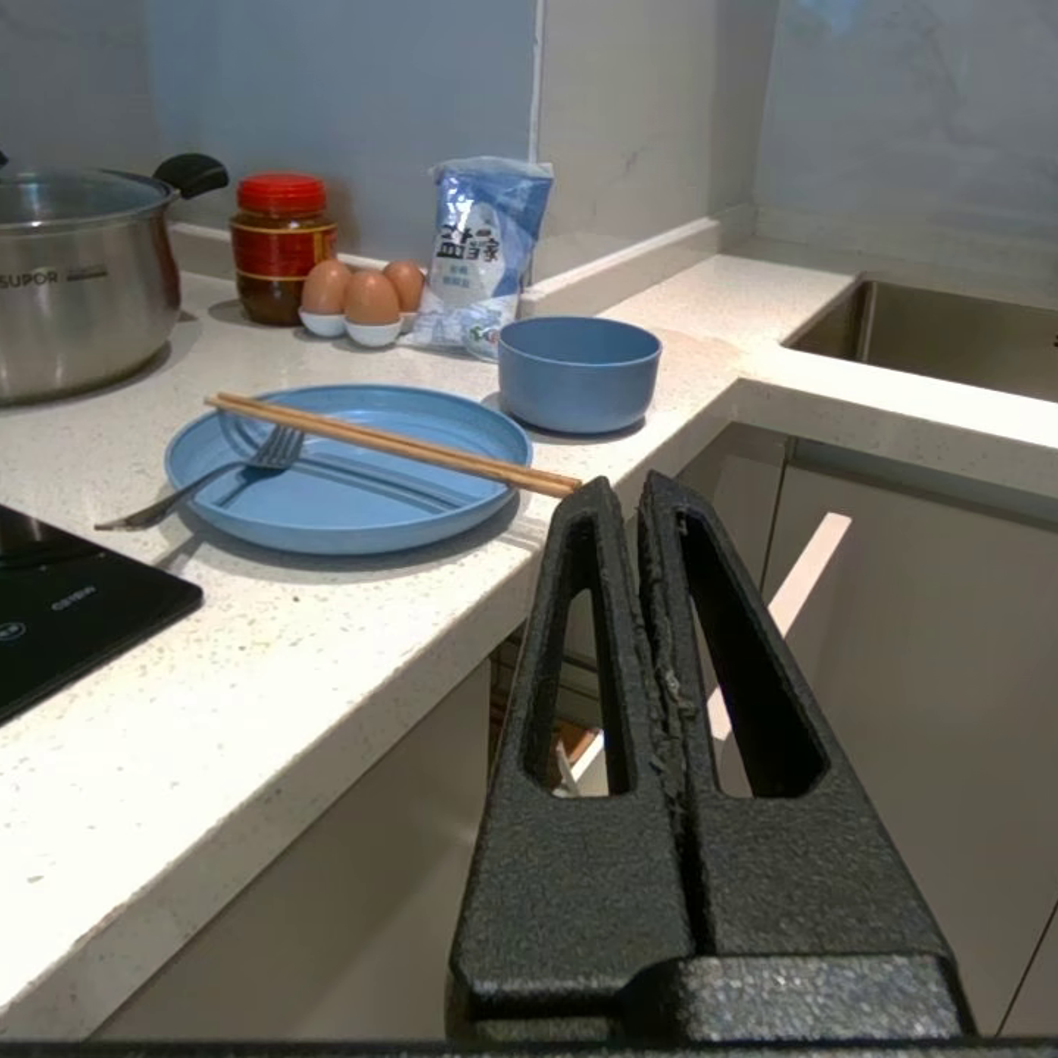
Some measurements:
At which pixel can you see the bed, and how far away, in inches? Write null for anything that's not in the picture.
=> null
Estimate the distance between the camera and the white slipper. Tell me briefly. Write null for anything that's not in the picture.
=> null
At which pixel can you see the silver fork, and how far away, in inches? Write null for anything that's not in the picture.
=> <204, 484>, 19.6 inches
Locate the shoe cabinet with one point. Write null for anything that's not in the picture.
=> null
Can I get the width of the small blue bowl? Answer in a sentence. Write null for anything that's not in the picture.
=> The estimated width of the small blue bowl is 4.1 inches.
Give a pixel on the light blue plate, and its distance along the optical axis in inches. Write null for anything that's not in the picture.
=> <344, 484>, 21.8 inches
